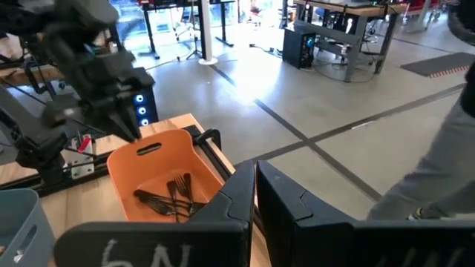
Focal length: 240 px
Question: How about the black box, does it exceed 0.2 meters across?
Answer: Yes

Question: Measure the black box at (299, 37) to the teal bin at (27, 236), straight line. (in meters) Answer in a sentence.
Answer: As the crow flies, the black box at (299, 37) to the teal bin at (27, 236) is 3.691 meters.

